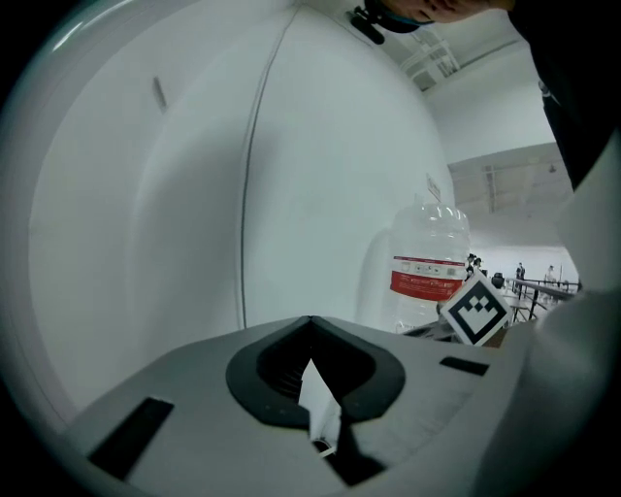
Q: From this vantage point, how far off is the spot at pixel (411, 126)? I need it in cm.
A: Roughly 64.1 centimetres.
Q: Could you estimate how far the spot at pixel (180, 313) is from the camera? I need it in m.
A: Depth: 0.222 metres.
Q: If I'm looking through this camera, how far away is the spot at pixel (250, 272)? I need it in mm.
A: Depth: 289 millimetres.
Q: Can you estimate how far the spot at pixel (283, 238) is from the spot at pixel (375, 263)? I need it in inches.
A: Around 12.0 inches, point to point.
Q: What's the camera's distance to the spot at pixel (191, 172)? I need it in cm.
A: 22.8 centimetres from the camera.
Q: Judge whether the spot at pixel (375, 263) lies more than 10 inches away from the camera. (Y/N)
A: Y
